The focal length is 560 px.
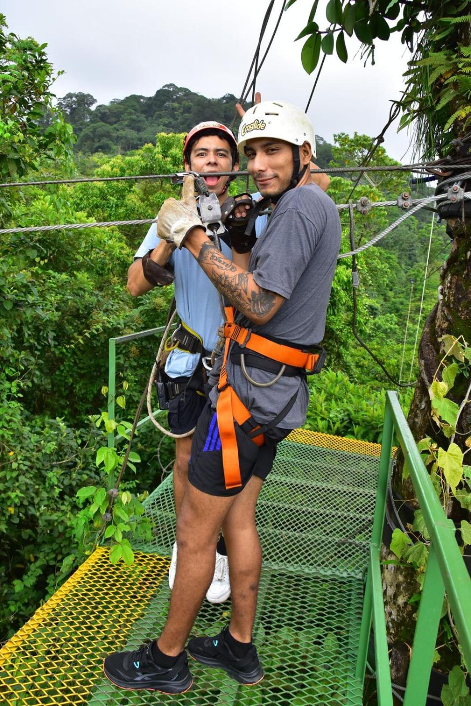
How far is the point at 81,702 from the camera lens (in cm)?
196

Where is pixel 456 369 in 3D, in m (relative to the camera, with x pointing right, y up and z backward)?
(0.76, -0.06, -1.94)

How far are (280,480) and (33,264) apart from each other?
4102 millimetres

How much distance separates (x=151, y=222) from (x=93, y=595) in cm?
165

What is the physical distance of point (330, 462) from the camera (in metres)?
4.07

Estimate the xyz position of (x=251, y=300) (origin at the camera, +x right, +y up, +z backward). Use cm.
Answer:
(4, 14, -156)

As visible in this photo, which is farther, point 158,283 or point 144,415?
point 144,415

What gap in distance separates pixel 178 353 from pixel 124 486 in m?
3.30

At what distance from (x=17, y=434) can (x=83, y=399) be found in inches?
130

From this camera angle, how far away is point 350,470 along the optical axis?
3947 millimetres

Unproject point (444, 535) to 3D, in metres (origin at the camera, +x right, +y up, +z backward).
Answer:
(0.34, -0.30, -0.92)

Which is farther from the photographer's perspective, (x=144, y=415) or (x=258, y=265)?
(x=144, y=415)

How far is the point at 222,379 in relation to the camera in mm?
1759

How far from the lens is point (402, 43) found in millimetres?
2689

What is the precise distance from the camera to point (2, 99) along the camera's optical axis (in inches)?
158

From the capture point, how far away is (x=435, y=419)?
2012 millimetres

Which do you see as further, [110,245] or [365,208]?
[110,245]

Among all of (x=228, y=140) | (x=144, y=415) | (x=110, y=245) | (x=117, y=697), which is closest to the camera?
(x=117, y=697)

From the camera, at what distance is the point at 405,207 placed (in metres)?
2.49

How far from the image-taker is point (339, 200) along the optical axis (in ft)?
50.8

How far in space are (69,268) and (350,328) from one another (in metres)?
6.50

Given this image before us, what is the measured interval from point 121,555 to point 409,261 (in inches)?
943

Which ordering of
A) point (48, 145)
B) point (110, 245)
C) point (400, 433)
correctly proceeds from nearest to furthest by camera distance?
point (400, 433) → point (48, 145) → point (110, 245)
